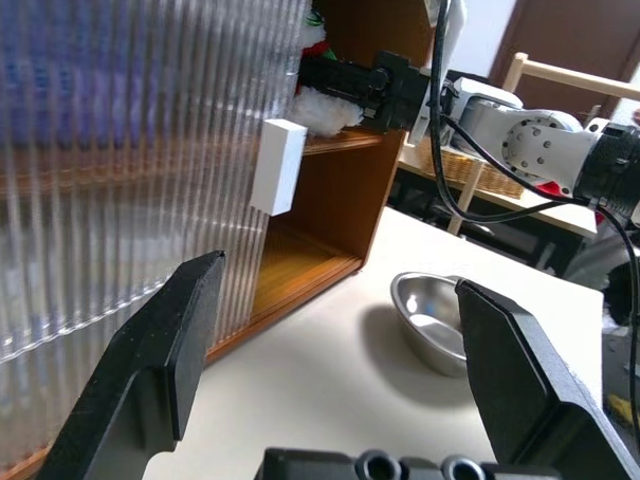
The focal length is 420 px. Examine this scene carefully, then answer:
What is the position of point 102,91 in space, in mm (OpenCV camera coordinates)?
(-85, -58, 161)

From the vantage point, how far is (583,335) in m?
0.52

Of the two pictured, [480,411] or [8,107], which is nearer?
[480,411]

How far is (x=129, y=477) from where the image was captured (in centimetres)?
6.7

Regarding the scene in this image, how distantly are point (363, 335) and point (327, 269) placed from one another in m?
0.09

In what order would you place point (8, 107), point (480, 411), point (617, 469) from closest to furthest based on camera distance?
point (617, 469), point (480, 411), point (8, 107)

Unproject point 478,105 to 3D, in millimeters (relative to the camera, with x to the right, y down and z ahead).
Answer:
(129, -110, 339)

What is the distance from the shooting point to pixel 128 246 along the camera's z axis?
0.20 m

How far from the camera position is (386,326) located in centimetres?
43.3

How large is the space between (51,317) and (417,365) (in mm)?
305

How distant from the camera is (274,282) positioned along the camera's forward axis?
420 millimetres

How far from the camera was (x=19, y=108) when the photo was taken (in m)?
0.14

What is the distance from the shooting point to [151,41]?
0.17m

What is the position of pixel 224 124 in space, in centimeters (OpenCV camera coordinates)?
(-5.1, -6.2, 22.3)

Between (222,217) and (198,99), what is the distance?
0.07m

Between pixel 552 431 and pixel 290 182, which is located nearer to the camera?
pixel 552 431

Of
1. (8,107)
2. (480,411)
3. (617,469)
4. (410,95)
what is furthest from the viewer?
(410,95)

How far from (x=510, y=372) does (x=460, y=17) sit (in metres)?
0.30

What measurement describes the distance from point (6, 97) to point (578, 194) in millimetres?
335

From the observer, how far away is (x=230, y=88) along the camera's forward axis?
21.6 cm

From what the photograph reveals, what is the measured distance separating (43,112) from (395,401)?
309 mm

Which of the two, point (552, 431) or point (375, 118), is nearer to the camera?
point (552, 431)

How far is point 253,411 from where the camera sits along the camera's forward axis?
0.30 metres
